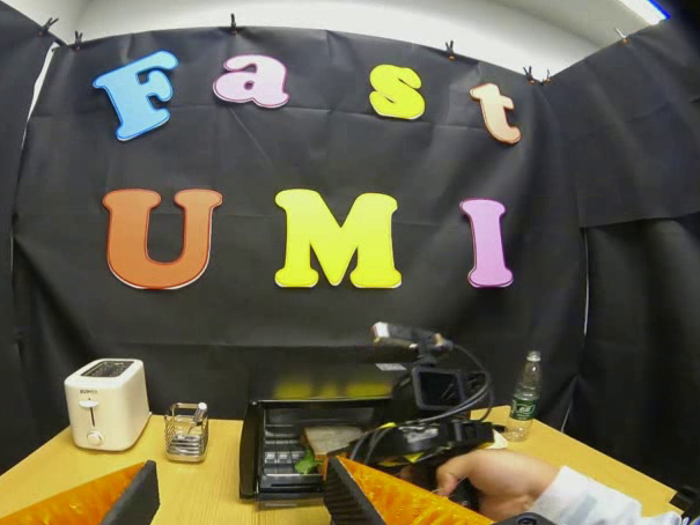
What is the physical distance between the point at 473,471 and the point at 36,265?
3.251ft

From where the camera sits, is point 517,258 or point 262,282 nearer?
point 262,282

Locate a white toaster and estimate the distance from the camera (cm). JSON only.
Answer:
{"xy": [105, 404], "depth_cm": 46.7}

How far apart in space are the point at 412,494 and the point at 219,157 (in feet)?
3.100

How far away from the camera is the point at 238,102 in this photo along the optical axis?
0.921 metres

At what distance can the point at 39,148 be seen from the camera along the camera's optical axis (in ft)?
2.288

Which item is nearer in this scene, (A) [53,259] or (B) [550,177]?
(A) [53,259]

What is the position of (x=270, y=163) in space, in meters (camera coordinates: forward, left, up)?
(0.928, 0.196, 0.299)

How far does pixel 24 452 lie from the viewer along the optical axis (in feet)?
1.788

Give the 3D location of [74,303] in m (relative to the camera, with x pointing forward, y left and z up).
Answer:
(0.704, 0.655, -0.098)

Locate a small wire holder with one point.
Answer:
[185,430]

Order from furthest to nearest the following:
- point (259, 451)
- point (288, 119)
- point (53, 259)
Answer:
1. point (288, 119)
2. point (53, 259)
3. point (259, 451)

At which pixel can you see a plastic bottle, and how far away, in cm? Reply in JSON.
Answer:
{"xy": [525, 396], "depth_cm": 64.5}

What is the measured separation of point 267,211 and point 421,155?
51.7cm

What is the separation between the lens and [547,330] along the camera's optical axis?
1.019 metres

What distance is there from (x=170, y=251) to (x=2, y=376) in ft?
1.882

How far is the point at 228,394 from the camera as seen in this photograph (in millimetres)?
800

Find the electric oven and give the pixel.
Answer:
[312, 416]

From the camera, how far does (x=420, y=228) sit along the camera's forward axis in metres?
1.016

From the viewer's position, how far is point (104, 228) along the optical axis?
760 millimetres

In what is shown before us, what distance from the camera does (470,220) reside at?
3.380 feet
